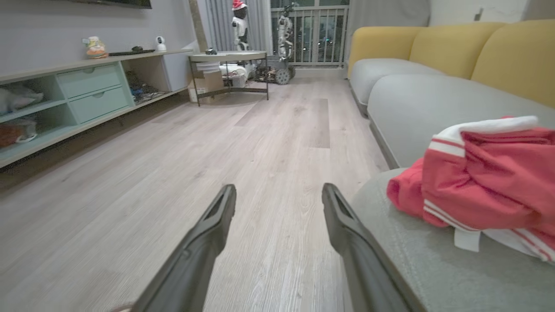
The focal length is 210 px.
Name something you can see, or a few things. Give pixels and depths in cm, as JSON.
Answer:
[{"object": "small table", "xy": [227, 56], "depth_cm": 208.9}]

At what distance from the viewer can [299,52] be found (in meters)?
3.912

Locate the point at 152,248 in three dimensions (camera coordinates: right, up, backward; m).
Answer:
(-0.418, -0.311, -0.724)

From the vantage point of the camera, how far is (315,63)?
3919mm

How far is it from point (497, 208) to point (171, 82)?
2.385 metres

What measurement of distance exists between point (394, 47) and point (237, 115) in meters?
2.047

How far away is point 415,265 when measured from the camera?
0.268 meters

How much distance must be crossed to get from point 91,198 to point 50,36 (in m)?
1.300

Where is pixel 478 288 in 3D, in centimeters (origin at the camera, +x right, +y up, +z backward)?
(21.8, -14.4, -22.5)

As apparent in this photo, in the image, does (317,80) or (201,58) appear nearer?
(201,58)

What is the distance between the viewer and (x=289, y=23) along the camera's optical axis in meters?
3.145

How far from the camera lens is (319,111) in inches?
78.62

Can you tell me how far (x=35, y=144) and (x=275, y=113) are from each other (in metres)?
1.593

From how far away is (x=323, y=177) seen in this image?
105.9cm

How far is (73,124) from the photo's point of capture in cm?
130.9

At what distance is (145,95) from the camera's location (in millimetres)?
1936

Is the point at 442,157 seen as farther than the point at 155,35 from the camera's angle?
No

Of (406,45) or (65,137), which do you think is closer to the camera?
(65,137)
